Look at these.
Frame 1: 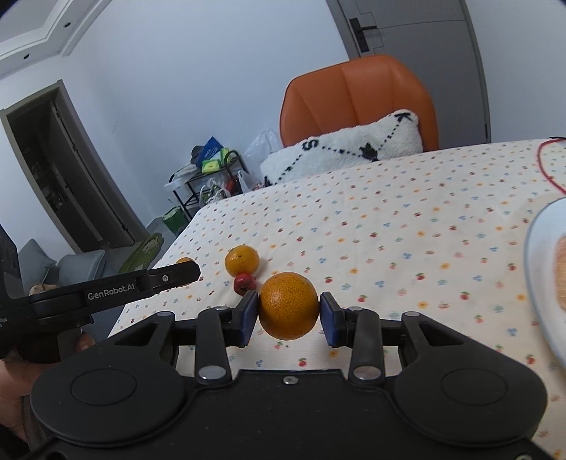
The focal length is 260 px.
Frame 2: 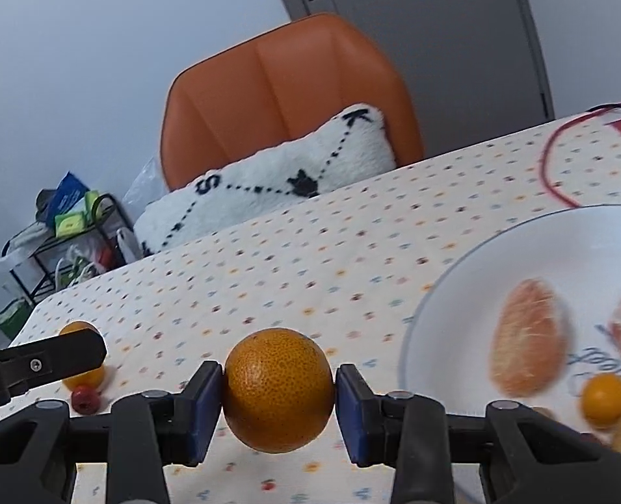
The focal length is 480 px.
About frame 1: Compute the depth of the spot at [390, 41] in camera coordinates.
approximately 1.22 m
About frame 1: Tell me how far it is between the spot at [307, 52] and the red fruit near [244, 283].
approximately 1.67 m
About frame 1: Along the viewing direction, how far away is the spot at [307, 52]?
approximately 1.40 m
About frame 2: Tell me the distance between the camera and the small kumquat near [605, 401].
approximately 0.17 m
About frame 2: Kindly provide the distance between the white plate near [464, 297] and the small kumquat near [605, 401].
approximately 0.11 m
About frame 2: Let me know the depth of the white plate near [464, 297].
approximately 0.26 m
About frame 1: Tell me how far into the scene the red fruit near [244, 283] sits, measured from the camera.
approximately 0.27 m
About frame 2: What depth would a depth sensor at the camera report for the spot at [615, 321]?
approximately 0.22 m
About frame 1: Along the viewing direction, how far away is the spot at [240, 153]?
approximately 1.98 m
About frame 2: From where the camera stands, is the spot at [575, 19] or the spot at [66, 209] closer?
the spot at [575, 19]
